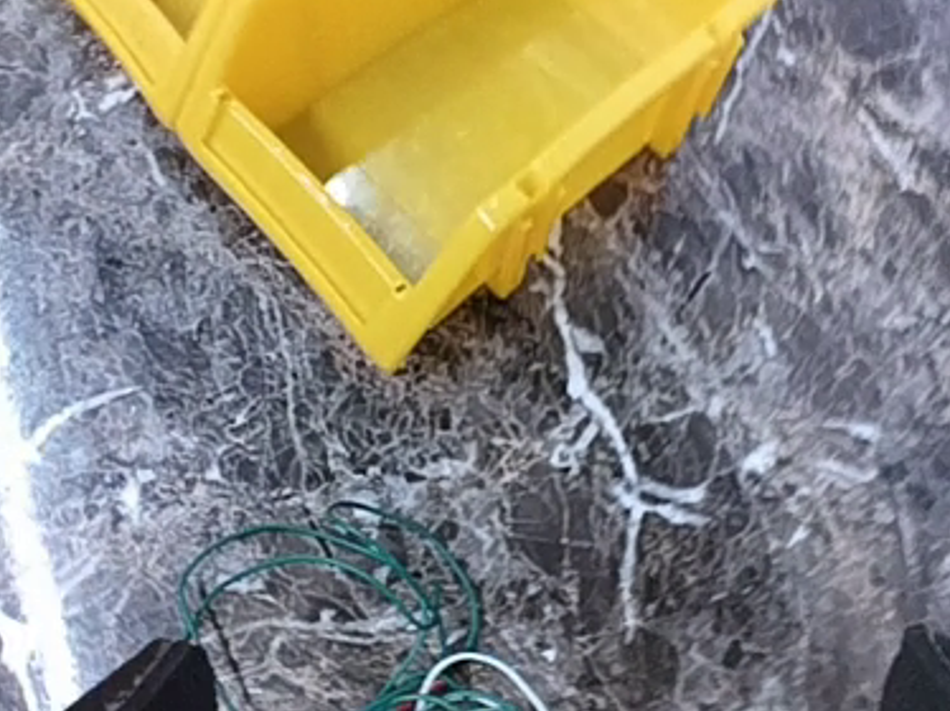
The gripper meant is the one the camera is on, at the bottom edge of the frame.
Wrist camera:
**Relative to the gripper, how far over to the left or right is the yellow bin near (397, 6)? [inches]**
It's 2.3 inches left.

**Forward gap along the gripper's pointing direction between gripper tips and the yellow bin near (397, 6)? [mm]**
Looks like 269 millimeters.

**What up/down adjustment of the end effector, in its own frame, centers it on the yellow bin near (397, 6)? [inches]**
Go 1.4 inches up.

